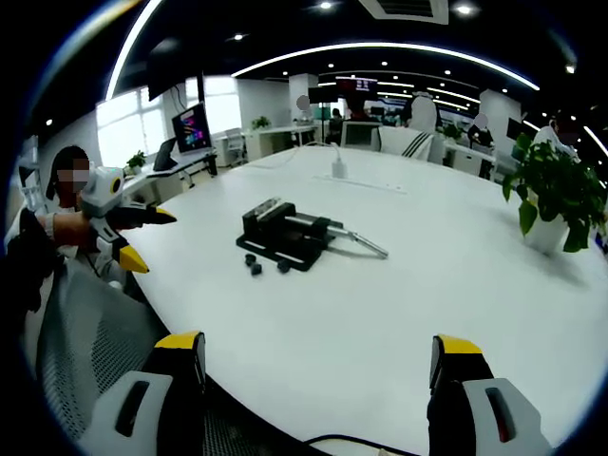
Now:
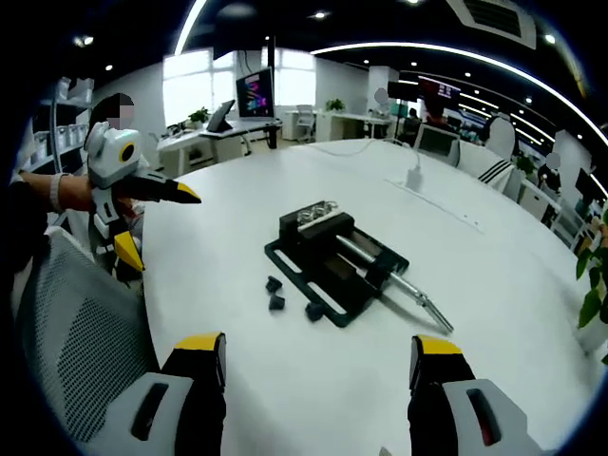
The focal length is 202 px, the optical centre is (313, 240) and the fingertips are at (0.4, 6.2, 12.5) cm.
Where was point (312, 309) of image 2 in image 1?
[282, 265]
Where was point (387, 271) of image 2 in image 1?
[324, 226]
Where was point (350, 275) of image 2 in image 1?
[299, 237]
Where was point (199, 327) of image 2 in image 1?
[201, 302]
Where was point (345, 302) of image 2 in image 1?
[302, 256]
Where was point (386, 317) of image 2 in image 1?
[334, 259]
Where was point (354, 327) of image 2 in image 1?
[313, 269]
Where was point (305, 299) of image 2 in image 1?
[274, 262]
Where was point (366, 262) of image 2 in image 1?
[308, 226]
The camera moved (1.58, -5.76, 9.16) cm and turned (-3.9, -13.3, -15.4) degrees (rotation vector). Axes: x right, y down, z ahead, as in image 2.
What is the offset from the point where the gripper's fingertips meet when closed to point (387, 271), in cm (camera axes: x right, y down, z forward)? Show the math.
In image 1: (324, 226)
Lens distortion: small
With the camera's turn undone = (324, 226) rotated by (3.9, 13.3, 15.4) degrees = (378, 221)
Shift in y = 221 - 271 = -50 px
Pixels from centre = 221 - 240 = -19 px
Depth = (focal length * move down - pixels from centre * move ahead) / shift = (202 * (-5.76) - (-19) * 9.16) / (-50) = (-1163.52 - (-174.04)) / (-50) = -989.48 / (-50) = 19.8 cm
Right of the camera ≈ 7.6 cm
Down from the camera ≈ 3.2 cm
From the fingertips = (right, down, depth) - fingertips = (7.6, 3.2, 19.8) - (0.4, 6.2, 12.5) = (7.2, -3.0, 7.3) cm
Between the fingers? no
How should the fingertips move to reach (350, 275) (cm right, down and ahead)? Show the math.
In image 1: (299, 237)
Lens distortion: small
With the camera's turn undone = (299, 237) rotated by (3.9, 13.3, 15.4) degrees = (349, 226)
Shift in y = 226 - 275 = -49 px
Pixels from centre = 226 - 240 = -14 px
Depth = (focal length * move down - pixels from centre * move ahead) / shift = (202 * (-5.76) - (-14) * 9.16) / (-49) = (-1163.52 - (-128.24)) / (-49) = -1035.28 / (-49) = 21.1 cm
Right of the camera = (x - centre x) * depth / focal length = (350 - 313) * 21.1 / 202 = 3.9 cm
Down from the camera = (y - centre y) * depth / focal length = (275 - 240) * 21.1 / 202 = 3.7 cm
From the fingertips = (right, down, depth) - fingertips = (3.9, 3.7, 21.1) - (0.4, 6.2, 12.5) = (3.5, -2.5, 8.6) cm
Between the fingers? no
